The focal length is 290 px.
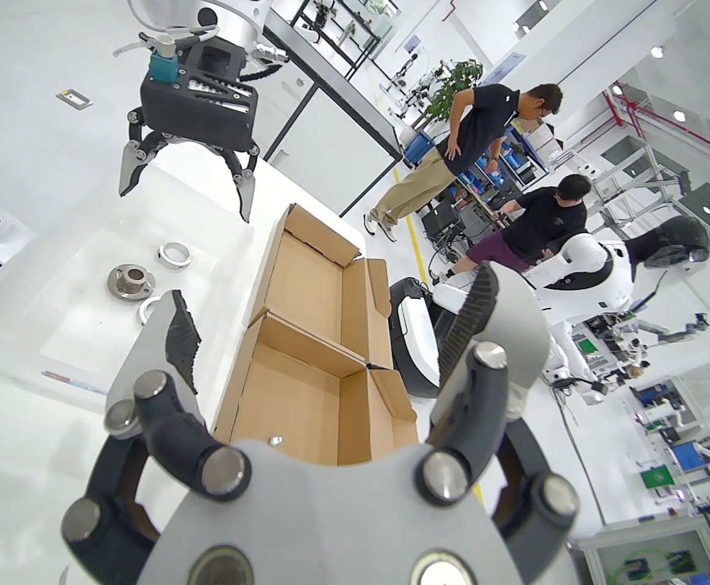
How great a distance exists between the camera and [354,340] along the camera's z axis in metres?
0.606

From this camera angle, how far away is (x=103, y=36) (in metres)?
1.618

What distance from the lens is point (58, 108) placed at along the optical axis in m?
1.143

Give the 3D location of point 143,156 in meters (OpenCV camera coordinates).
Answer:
(-0.194, -0.123, 0.247)

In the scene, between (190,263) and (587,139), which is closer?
(190,263)

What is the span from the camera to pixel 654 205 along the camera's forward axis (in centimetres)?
418.6

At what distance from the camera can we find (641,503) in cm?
379.2

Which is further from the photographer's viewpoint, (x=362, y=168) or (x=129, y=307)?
(x=362, y=168)

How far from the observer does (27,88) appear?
1084mm

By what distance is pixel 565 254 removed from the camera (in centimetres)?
128.2

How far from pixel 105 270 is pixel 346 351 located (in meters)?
0.371

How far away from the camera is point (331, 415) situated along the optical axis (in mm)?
509

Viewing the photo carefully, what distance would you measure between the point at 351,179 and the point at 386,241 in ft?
6.599

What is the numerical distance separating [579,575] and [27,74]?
457.1 centimetres

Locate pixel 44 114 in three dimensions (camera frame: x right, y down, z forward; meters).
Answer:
(-1.338, -0.759, 1.076)

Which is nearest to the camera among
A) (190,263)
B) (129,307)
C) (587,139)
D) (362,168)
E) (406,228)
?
(129,307)

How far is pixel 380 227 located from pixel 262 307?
9.529 ft

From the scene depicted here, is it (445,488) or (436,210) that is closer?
(445,488)

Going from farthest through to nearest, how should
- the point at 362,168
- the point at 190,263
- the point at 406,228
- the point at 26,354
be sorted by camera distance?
the point at 406,228 > the point at 362,168 > the point at 190,263 > the point at 26,354

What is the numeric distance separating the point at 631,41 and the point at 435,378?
5.745 m

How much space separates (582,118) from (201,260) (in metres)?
8.353

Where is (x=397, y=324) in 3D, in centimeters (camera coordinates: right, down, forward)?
(23.2, 18.4, 175.6)

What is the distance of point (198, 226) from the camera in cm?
51.3
